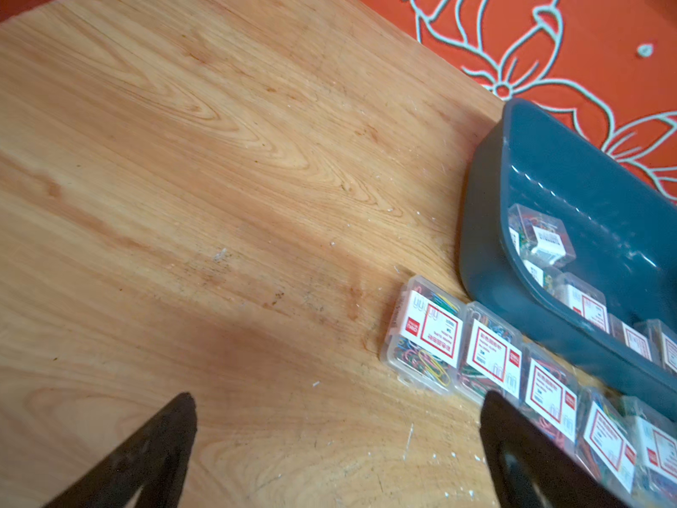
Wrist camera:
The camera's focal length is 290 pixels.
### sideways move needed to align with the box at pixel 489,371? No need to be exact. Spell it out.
right: eleven centimetres

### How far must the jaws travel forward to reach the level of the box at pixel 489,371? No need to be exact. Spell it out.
eight centimetres

